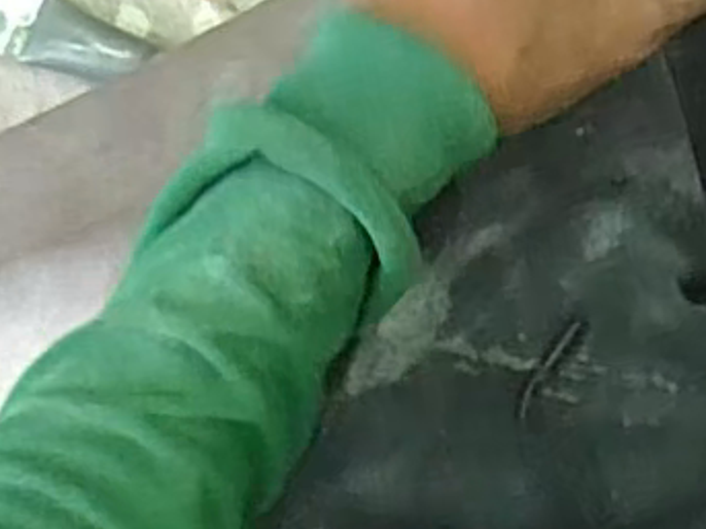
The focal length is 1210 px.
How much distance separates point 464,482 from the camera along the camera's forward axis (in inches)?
16.40

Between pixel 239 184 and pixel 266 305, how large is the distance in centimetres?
4.2

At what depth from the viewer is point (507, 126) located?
37.7cm

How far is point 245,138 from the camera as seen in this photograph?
0.349 meters

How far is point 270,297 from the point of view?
1.114 ft

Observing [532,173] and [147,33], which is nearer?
[532,173]

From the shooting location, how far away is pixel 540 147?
1.375ft

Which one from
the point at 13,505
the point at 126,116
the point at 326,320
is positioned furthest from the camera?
the point at 126,116

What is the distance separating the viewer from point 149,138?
483mm

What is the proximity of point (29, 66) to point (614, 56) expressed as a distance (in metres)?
0.294

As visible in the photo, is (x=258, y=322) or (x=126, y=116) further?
(x=126, y=116)

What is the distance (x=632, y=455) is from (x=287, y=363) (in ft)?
0.468

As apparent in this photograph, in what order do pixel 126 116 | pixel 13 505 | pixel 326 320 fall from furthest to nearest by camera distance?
pixel 126 116, pixel 326 320, pixel 13 505

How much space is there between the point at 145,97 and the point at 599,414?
21.6cm

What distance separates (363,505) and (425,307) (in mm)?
69

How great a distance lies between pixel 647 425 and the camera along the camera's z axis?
42.5 cm

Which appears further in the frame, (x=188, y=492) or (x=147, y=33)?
(x=147, y=33)

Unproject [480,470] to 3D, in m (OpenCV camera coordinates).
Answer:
(0.043, 0.070, 0.419)

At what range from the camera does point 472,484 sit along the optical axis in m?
0.417

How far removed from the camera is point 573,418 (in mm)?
426

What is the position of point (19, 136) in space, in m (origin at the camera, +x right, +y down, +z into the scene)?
(-0.143, -0.055, 0.512)

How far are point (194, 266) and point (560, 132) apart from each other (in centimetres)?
14.5

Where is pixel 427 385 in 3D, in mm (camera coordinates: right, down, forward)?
(25, 41, 416)
